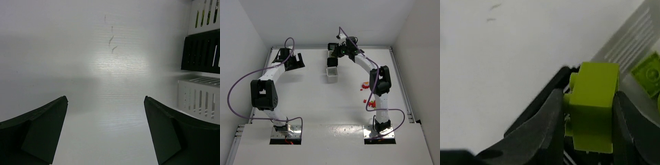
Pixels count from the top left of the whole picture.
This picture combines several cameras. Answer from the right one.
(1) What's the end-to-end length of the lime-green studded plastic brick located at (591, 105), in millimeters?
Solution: 43 millimeters
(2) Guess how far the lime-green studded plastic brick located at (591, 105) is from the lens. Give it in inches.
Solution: 5.0 inches
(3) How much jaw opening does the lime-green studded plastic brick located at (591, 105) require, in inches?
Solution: 0.7 inches
